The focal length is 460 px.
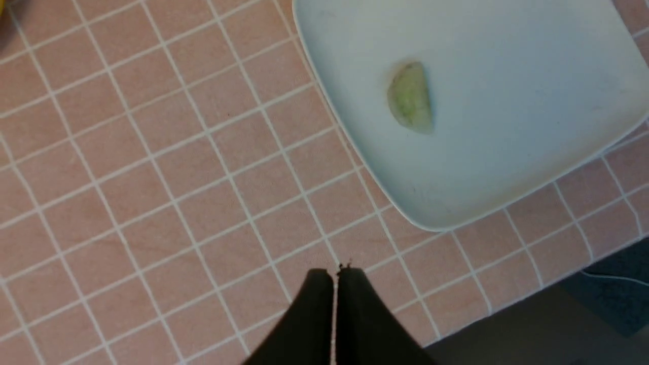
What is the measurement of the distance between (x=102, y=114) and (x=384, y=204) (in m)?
0.234

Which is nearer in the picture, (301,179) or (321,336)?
(321,336)

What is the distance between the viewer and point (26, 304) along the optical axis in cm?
35.2

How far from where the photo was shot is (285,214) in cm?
36.6

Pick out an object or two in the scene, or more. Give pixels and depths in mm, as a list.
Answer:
- plate [507, 152]: 374 mm

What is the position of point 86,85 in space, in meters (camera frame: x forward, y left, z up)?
(0.361, 0.188, 0.080)

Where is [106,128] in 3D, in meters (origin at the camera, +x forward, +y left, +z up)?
(0.360, 0.173, 0.047)

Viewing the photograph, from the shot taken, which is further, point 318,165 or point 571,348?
point 571,348

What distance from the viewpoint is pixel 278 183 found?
0.367 metres

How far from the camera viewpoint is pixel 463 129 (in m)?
0.372

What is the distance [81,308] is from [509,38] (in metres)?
0.402

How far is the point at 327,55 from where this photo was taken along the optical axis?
14.26 inches

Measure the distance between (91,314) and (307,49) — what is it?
26.3 centimetres

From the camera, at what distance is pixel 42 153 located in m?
0.357

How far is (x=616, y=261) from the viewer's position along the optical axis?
3.823ft

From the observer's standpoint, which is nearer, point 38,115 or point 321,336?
point 321,336

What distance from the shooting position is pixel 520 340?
64.1 cm

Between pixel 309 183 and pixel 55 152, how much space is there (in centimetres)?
19.8
